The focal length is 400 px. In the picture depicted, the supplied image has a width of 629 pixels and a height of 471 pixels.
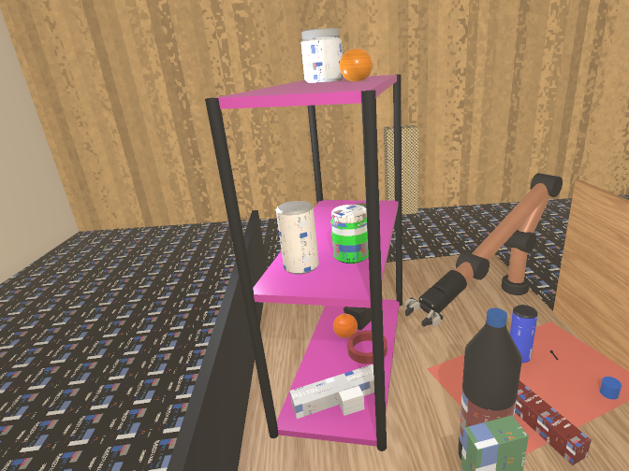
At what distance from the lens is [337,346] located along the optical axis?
1031 mm

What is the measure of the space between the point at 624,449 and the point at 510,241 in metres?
0.58

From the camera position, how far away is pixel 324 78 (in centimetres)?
80.9

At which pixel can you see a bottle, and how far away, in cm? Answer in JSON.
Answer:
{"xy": [490, 374], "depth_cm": 59.8}

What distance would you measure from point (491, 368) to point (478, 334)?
5.5 cm

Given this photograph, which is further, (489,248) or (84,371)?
(84,371)

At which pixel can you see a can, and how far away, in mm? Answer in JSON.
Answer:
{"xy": [298, 236], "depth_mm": 709}

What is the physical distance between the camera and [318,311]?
121.0 cm

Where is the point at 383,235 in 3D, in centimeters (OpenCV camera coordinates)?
(15.3, 0.0, 86.8)

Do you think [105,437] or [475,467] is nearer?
[475,467]

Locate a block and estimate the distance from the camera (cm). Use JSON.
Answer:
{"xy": [351, 400], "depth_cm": 81.5}

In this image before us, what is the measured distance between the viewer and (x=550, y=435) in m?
0.71

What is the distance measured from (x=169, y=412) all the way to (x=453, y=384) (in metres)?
1.32

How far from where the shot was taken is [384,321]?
1102mm

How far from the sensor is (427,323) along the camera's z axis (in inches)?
36.89

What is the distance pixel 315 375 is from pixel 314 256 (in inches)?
13.97

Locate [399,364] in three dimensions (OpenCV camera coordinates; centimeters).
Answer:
(20.9, 31.5, 96.2)

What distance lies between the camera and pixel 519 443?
1.806 ft

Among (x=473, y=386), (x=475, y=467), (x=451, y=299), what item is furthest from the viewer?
(x=451, y=299)

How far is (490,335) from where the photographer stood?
0.60m
